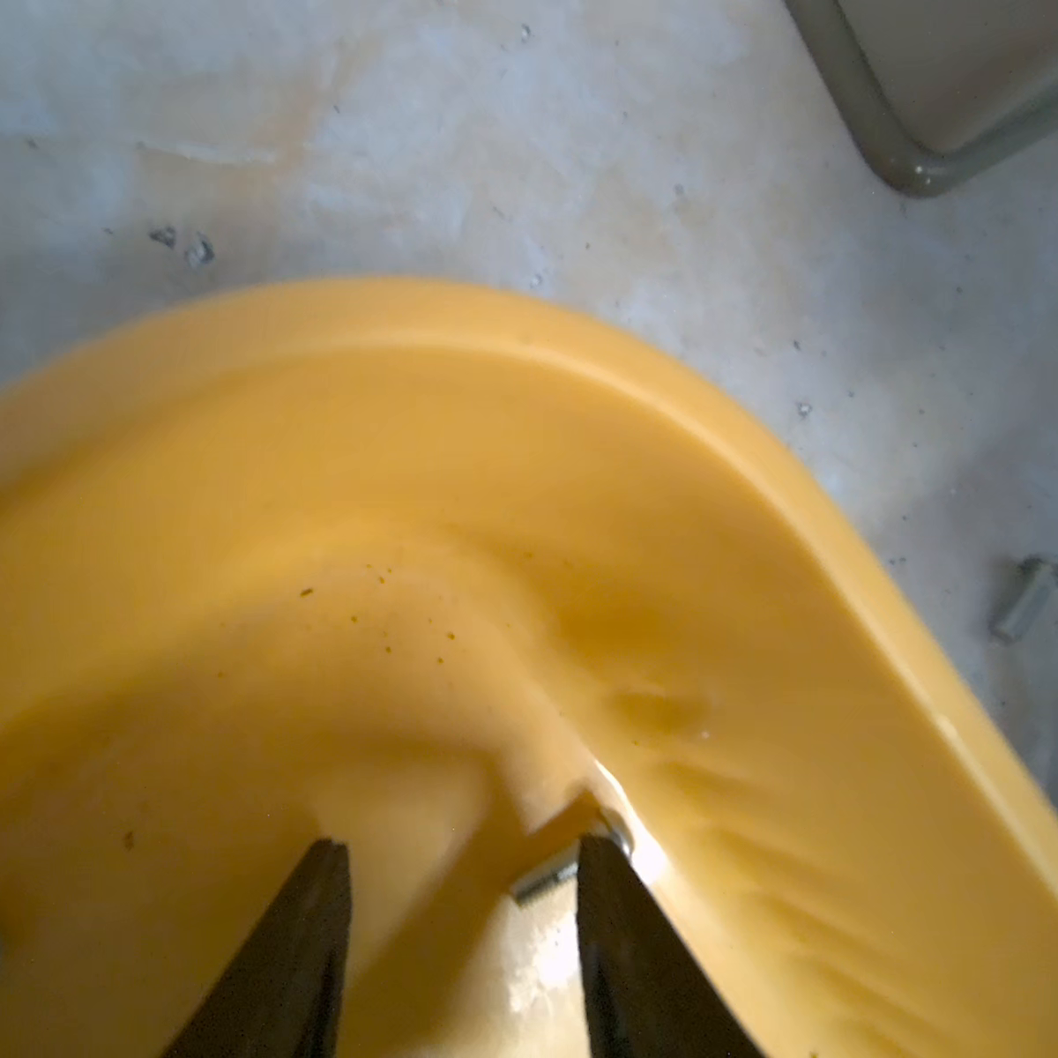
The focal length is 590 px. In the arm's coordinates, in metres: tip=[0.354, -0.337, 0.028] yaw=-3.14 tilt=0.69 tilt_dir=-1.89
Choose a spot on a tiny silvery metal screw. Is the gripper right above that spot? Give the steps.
Tiny silvery metal screw: at (1044, 570)
Where the gripper would land: (471, 846)
Gap right in the picture ≈ 0.149 m
Gap up in the picture ≈ 0.049 m
Picture right, in the arm's axes = (cos(yaw), sin(yaw)) = (cos(-3.14), sin(-3.14)) = (-1.000, -0.002)
Picture up, in the arm's axes = (-sin(yaw), cos(yaw)) = (0.002, -1.000)
Move = gap right · picture right + gap up · picture up = 0.149 · (-1.000, -0.002) + 0.049 · (0.002, -1.000) = (-0.149, -0.049) m
Target = tip + move = (0.354, -0.337) + (-0.149, -0.049) = (0.205, -0.386) m
Length of the move = √((-0.149)² + (-0.049)²) = 0.157 m
Lined up (within 0.02 m)? 0.157 ≥ 0.02, so no
